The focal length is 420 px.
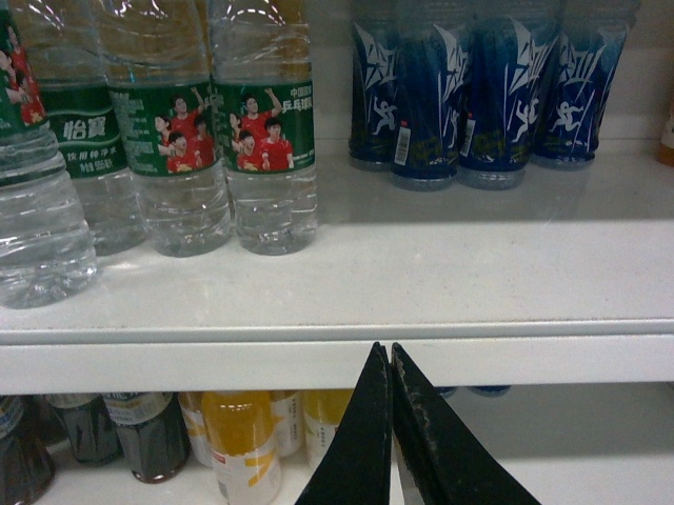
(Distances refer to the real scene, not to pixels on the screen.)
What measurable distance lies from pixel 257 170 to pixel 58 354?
0.16 meters

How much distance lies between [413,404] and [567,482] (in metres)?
0.52

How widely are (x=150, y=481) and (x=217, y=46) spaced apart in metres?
0.45

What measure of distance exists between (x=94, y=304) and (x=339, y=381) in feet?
0.52

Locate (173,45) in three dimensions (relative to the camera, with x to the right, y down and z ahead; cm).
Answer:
(-10.1, -12.7, 24.5)

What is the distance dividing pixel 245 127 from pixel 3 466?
420 mm

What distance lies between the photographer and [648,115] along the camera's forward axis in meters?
0.51

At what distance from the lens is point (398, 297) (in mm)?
267

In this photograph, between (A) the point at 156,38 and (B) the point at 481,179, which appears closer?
(A) the point at 156,38

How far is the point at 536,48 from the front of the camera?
35.9 cm

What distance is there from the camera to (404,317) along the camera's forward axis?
0.820ft

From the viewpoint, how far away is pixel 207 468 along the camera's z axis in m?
0.48

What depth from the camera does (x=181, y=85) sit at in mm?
252

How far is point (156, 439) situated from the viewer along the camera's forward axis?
1.425 ft

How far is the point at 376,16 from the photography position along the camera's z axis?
0.40m

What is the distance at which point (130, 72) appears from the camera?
24.2cm

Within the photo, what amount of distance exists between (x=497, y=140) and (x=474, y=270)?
17.0 cm

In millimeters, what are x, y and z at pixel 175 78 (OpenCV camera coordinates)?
(-101, -110, 250)

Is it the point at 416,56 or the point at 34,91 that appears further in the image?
the point at 416,56

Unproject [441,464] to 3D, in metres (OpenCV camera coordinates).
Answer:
(0.015, 0.031, 0.063)

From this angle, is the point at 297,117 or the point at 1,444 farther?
the point at 1,444
